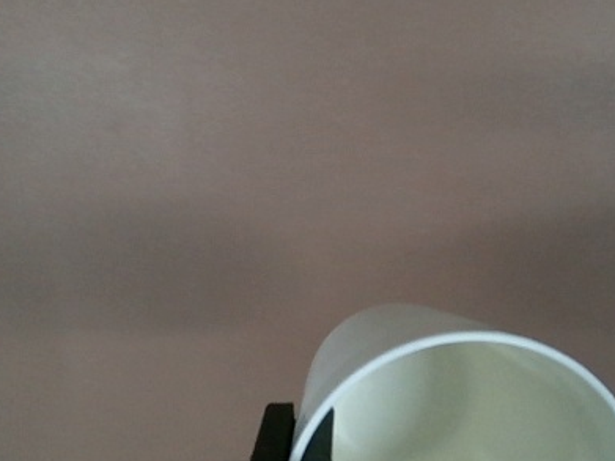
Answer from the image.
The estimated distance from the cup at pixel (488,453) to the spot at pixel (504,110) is 19.4 cm.
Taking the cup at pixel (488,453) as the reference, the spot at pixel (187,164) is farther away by 15.0 cm.
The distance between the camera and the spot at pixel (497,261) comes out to 34.2 cm.
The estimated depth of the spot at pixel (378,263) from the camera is 34.7 cm.
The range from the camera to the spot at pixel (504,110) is 32.3 cm.
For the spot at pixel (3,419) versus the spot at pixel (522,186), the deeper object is the spot at pixel (3,419).
